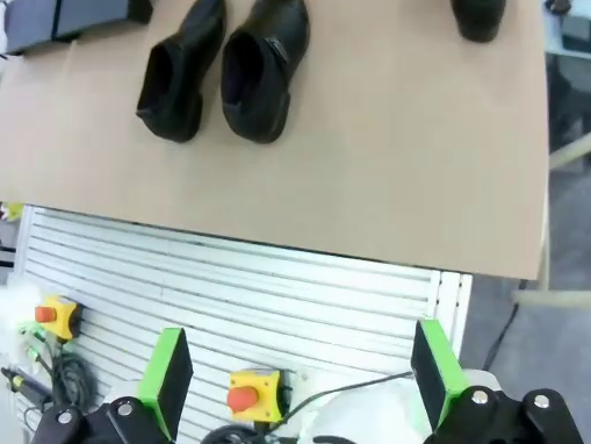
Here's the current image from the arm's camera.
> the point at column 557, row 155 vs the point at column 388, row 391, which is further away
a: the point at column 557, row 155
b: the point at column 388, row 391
a
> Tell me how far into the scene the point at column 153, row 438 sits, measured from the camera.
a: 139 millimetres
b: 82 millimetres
b
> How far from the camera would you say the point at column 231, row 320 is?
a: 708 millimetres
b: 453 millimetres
a
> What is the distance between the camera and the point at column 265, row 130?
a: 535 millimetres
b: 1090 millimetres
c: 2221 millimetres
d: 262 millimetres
a
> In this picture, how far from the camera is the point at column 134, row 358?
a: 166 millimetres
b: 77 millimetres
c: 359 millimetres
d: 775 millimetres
d
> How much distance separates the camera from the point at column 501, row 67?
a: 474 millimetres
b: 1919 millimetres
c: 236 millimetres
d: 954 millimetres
a
